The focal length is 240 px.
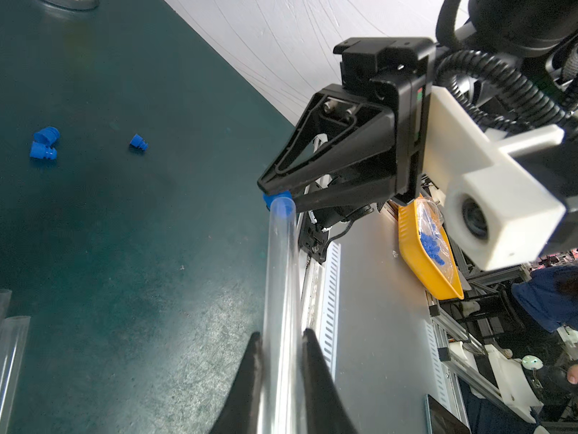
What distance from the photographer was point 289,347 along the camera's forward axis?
0.332 feet

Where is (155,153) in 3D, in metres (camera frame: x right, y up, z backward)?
(-0.204, 0.091, -0.358)

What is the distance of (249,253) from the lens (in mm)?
396

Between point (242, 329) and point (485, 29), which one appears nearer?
point (485, 29)

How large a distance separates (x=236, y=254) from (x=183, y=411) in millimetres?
185

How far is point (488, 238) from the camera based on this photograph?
104 millimetres

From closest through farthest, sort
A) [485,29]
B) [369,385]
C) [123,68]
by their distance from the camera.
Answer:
[485,29] < [123,68] < [369,385]

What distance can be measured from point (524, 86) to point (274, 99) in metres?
0.663

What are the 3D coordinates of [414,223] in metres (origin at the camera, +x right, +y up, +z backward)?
(0.383, -0.017, -0.765)

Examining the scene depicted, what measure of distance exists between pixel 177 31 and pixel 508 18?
613 mm

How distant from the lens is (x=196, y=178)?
1.276 feet

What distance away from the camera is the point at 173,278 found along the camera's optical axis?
30.0 centimetres

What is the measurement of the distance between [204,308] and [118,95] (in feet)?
1.077

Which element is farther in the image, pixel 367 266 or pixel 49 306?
pixel 367 266

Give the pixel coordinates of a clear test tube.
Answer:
(280, 270)

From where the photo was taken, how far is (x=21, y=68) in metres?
0.284

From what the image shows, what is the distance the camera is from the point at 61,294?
22.6cm

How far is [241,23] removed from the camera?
59.3cm
